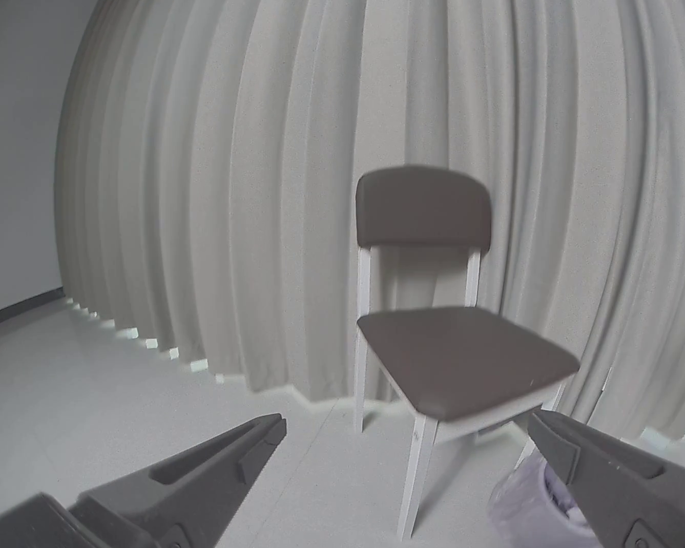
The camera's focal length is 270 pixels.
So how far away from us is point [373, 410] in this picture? Approx. 87.1 cm
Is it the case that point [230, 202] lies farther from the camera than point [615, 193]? Yes
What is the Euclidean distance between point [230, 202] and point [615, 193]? Approx. 104.8 cm
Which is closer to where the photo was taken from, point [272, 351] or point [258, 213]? Point [258, 213]
